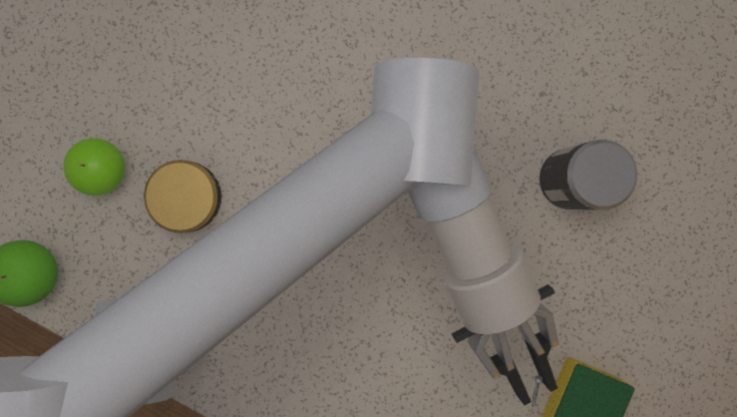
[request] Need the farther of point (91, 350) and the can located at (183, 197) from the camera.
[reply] Between point (91, 350) and the can located at (183, 197), the one lying at greater depth is the can located at (183, 197).
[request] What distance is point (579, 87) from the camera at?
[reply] Seen from the camera, point (579, 87) lies at a depth of 80.2 cm.
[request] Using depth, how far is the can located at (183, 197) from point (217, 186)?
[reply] The straight-line distance between the can located at (183, 197) and point (217, 186) is 4.3 cm.
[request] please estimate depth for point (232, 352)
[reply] The distance between the lens and point (232, 352) is 79.0 cm.
